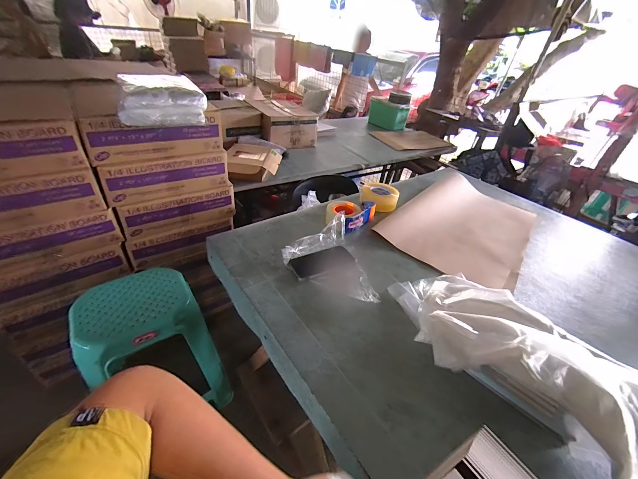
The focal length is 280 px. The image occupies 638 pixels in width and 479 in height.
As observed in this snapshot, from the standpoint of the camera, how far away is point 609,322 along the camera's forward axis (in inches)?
26.79

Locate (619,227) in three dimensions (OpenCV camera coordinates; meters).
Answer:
(2.100, -0.084, 1.984)

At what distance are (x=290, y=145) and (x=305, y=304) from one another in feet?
4.907

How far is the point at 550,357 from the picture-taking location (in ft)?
1.419

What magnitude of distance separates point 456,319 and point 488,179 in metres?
1.950

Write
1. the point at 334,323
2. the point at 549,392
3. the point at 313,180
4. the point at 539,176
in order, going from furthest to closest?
1. the point at 539,176
2. the point at 313,180
3. the point at 334,323
4. the point at 549,392

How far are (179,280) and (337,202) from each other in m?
0.637

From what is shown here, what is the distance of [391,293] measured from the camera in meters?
0.678

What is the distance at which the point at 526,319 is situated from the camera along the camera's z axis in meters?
0.499

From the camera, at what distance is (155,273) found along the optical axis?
1.056m

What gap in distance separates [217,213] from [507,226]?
1.139m

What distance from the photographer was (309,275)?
707 mm

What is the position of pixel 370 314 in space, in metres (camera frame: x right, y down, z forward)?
(0.112, 0.163, 0.619)

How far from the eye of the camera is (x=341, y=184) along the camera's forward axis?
1.537 metres

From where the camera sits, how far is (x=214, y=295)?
1468 mm

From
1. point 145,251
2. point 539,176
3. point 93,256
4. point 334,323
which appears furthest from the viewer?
point 539,176

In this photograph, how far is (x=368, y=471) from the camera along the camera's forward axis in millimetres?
410

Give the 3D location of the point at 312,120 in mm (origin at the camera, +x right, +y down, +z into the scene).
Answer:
(-44, -774, 1856)

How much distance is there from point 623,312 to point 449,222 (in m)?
0.467

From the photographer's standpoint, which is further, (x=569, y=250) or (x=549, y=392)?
(x=569, y=250)

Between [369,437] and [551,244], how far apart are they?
0.924 m

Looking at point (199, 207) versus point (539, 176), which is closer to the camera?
point (199, 207)

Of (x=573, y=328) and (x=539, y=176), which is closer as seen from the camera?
(x=573, y=328)
